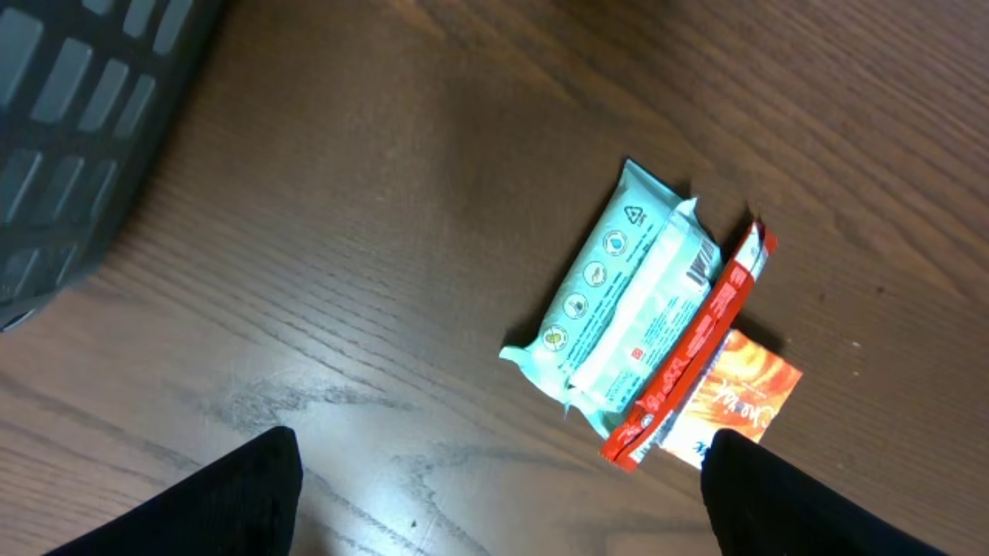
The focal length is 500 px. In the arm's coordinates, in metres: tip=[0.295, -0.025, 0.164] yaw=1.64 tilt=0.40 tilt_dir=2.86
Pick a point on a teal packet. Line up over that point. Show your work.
Teal packet: at (634, 291)
Going straight down, the gripper lands at: (447, 314)
Error right in the picture: about 0.092 m
Error up in the picture: about 0.015 m
Picture right, in the arm's axes = (cos(yaw), sin(yaw)) = (cos(1.64), sin(1.64)) = (-0.069, 0.998)
Picture up, in the arm's axes = (-sin(yaw), cos(yaw)) = (-0.998, -0.069)
Move = error right * picture right + error up * picture up = 0.092 * (-0.069, 0.998) + 0.015 * (-0.998, -0.069) = (-0.021, 0.091) m
New position = tip + move = (0.295, -0.025) + (-0.021, 0.091) = (0.274, 0.066) m
Distance to move = sqrt((-0.021)^2 + 0.091^2) = 0.093 m
Lined up to begin with (within 0.02 m)? 0.093 >= 0.02, so no
